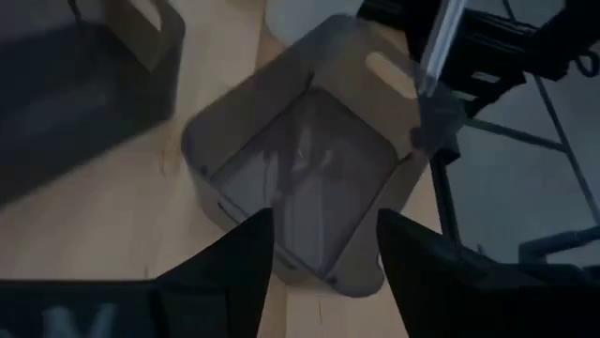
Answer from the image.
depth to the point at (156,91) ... 27 cm
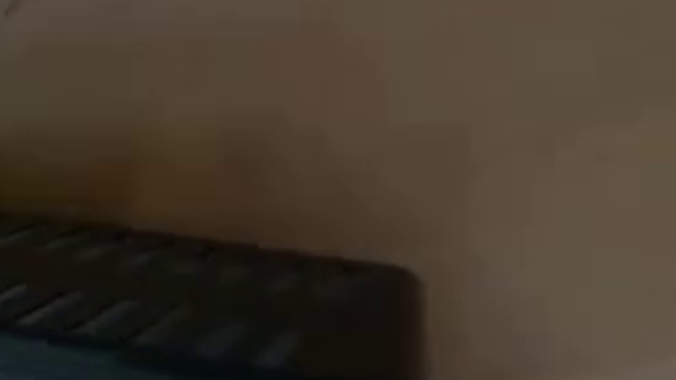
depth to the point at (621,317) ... 15 cm
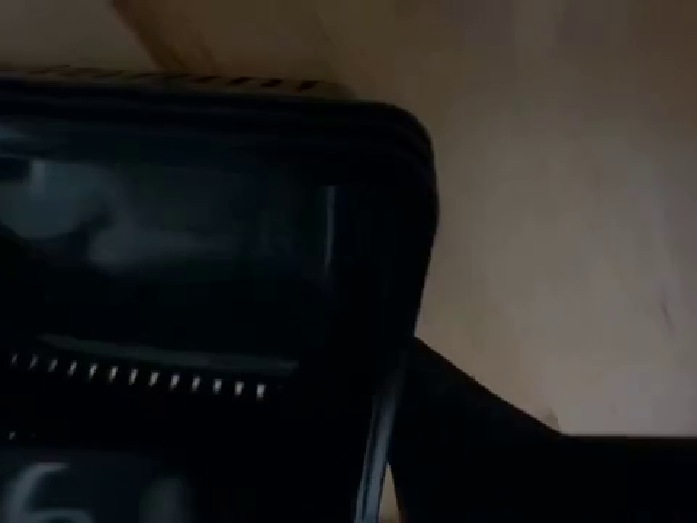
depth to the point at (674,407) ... 17 cm
